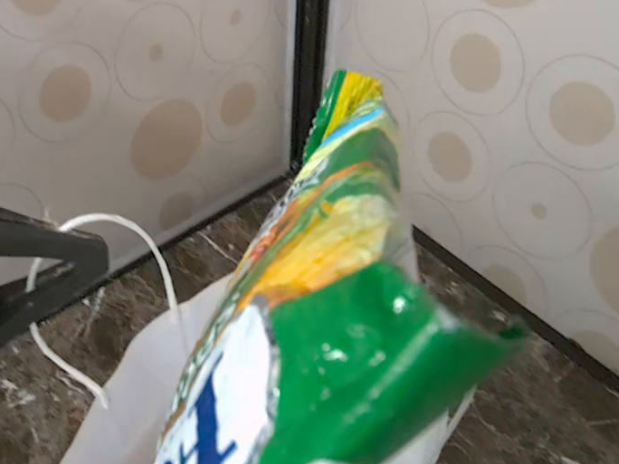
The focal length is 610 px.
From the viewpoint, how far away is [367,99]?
136mm

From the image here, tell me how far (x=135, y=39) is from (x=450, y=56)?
334mm

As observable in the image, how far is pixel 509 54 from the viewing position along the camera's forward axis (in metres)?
0.634

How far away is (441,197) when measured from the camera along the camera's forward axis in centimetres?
77.6

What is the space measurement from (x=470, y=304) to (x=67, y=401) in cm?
45.0

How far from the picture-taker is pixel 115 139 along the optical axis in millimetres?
676

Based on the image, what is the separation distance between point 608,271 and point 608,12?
0.235 m

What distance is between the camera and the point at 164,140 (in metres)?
0.732

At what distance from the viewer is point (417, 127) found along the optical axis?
756 mm

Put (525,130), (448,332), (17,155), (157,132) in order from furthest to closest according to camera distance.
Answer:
(157,132), (525,130), (17,155), (448,332)

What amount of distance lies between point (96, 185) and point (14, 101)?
15.1cm

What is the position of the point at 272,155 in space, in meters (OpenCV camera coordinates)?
(-0.061, -0.105, 0.901)

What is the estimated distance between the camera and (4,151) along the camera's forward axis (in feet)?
1.900

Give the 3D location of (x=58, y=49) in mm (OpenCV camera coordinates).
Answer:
(-250, -170, 568)

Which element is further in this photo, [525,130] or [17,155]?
[525,130]

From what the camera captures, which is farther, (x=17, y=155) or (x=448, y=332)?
(x=17, y=155)

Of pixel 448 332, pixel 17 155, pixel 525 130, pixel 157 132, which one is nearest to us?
pixel 448 332

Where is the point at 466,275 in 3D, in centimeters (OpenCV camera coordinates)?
(17.4, 4.8, 75.7)

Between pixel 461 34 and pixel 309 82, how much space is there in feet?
0.737

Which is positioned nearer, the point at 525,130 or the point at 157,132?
the point at 525,130

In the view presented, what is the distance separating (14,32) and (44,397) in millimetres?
342

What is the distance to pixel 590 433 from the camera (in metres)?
0.624

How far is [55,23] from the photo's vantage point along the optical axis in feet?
1.816
